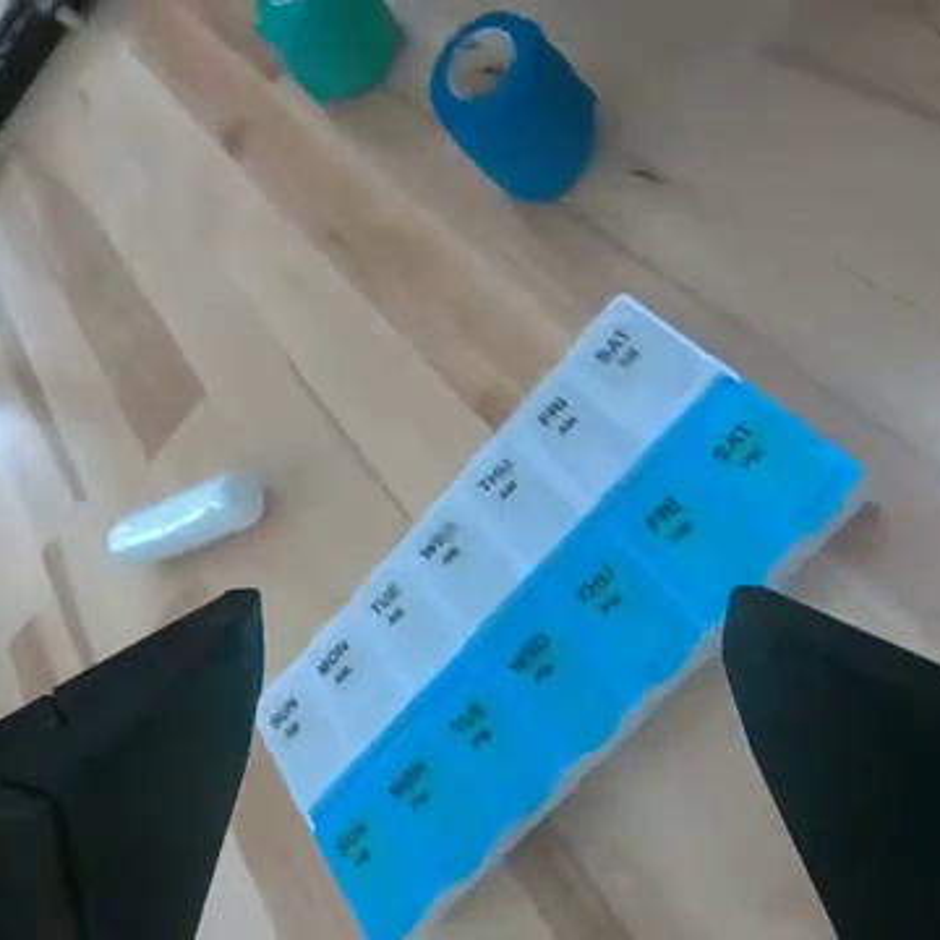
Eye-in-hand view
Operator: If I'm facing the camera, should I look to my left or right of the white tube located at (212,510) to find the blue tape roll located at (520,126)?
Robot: left
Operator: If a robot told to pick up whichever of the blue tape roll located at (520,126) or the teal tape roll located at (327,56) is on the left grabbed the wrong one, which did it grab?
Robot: the blue tape roll
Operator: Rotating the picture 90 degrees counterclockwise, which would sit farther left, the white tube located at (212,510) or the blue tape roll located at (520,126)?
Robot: the blue tape roll
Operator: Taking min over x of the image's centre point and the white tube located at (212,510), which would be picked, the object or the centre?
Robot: the object
